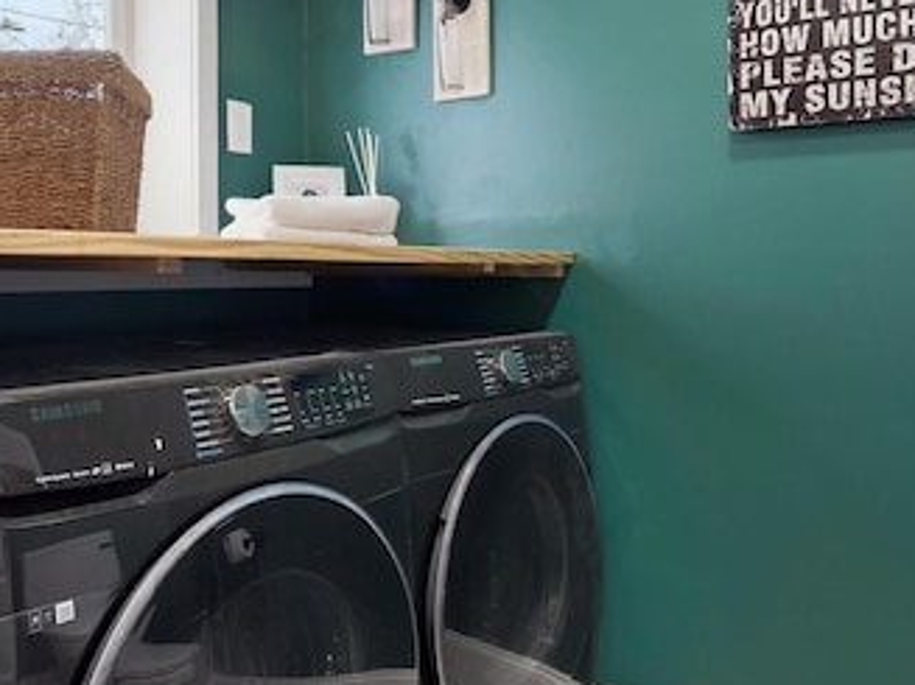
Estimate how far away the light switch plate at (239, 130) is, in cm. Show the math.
Opposite edges: (238, 99), (238, 155)
True span ~ 13.6 cm
Span in pixels = 155 - 99 = 56 px
Focal length ~ 970 px
Distance from the camera = focal length * true span / span in pixels = 970 * 13.6 / 56 = 235.6 cm
